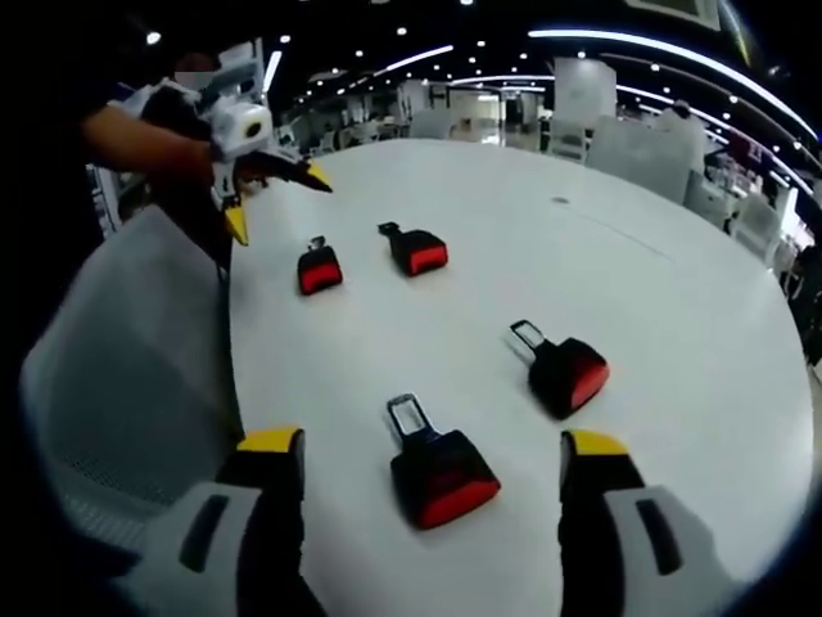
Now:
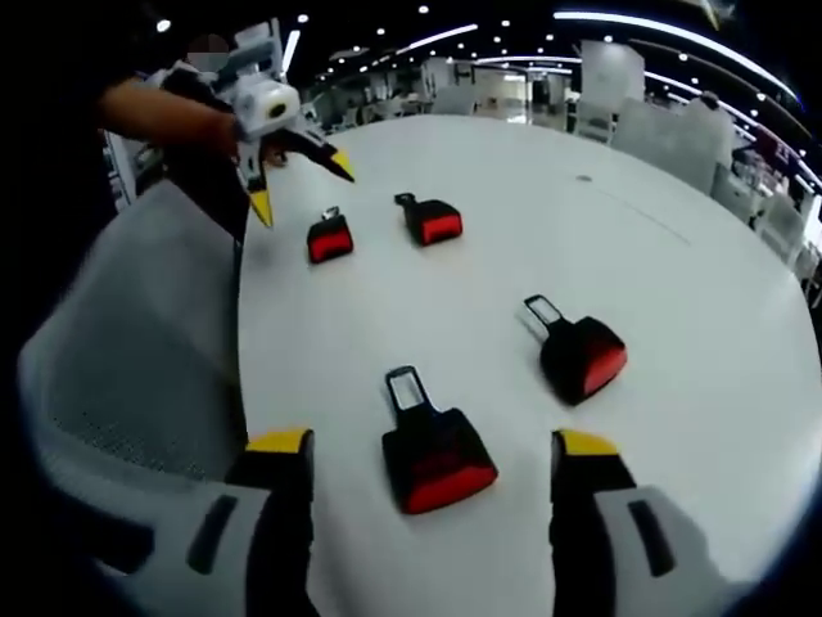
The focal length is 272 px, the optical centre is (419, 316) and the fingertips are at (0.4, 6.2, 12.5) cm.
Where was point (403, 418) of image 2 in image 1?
[408, 442]
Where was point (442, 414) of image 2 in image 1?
[444, 436]
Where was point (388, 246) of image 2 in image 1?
[376, 276]
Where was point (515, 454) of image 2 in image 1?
[512, 471]
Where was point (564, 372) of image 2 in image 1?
[552, 390]
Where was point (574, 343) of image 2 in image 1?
[560, 363]
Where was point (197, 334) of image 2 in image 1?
[186, 364]
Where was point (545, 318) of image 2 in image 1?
[531, 341]
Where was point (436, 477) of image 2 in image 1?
[444, 493]
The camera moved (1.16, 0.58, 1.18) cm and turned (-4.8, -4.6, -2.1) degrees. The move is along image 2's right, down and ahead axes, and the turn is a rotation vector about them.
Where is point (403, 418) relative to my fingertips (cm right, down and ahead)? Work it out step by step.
In image 1: (408, 442)
Lens distortion: small
Corrected for the turn = (408, 442) rotated by (4.8, 4.6, 2.1) degrees = (426, 415)
Disparity in x = 426 − 403 = 23 px
Pixels from centre = 426 − 419 = 7 px
Depth = (focal length × move right − pixels from centre × move ahead) / disparity = (272 × 1.16 − 7 × 1.18) / 23 = (315.52 − 8.26) / 23 = 307.26 / 23 = 13.4 cm
Right of the camera ≈ -0.8 cm
Down from the camera ≈ 5.3 cm
Offset = (right, down, depth) − fingertips = (-0.8, 5.3, 13.4) − (0.4, 6.2, 12.5) = (-1.2, -0.9, 0.9) cm
Is that point where the fingertips would close? maybe
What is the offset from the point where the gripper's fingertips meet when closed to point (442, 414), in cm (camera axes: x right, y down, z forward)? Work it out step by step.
In image 1: (444, 436)
Lens distortion: small
Corrected for the turn = (444, 436) rotated by (4.8, 4.6, 2.1) degrees = (461, 412)
Disparity in x = 461 − 442 = 19 px
Pixels from centre = 461 − 419 = 42 px
Depth = (focal length × move right − pixels from centre × move ahead) / disparity = (272 × 1.16 − 42 × 1.18) / 19 = (315.52 − 49.56) / 19 = 265.96 / 19 = 14.0 cm
Right of the camera ≈ 1.3 cm
Down from the camera ≈ 5.3 cm
Offset = (right, down, depth) − fingertips = (1.3, 5.3, 14.0) − (0.4, 6.2, 12.5) = (0.9, -0.9, 1.5) cm
Is that point where the fingertips would close? maybe
